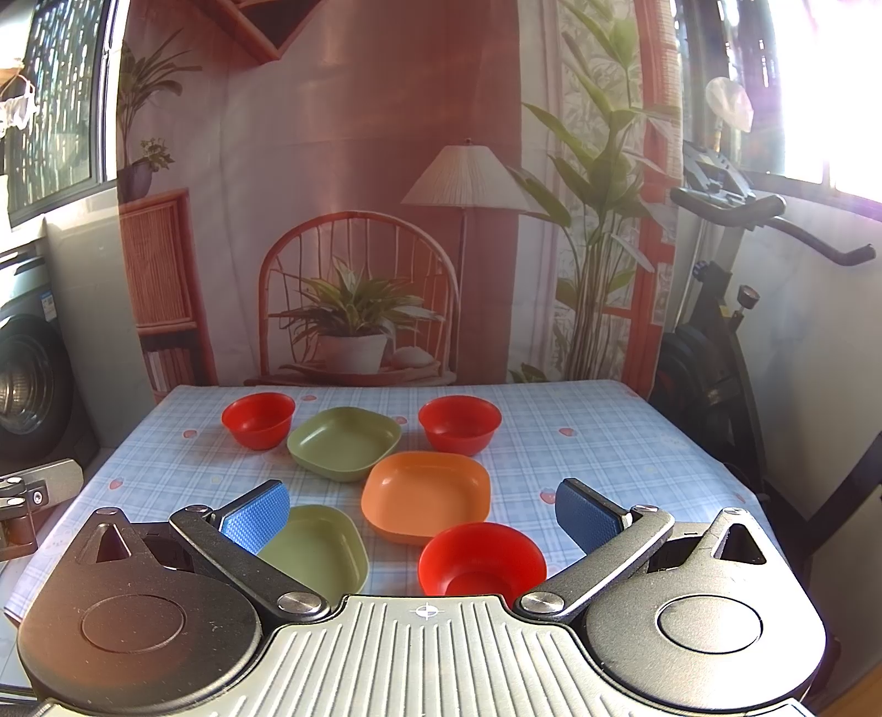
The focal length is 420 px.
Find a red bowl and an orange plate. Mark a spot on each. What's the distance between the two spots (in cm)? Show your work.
Red bowl: pixel (457, 424), depth ≈ 61.8 cm
Orange plate: pixel (418, 494), depth ≈ 49.4 cm
Offset across the image ≈ 9.5 cm
Depth offset = 61.8 - 49.4 = 12.4 cm
Total distance = sqrt(offset across the image^2 + depth offset^2) = sqrt(9.5^2 + 12.4^2) = 15.6 cm
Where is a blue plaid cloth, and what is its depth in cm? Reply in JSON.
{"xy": [592, 432], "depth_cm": 61.4}
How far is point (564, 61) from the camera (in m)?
0.582
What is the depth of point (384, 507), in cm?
47.0
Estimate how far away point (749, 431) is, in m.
0.665
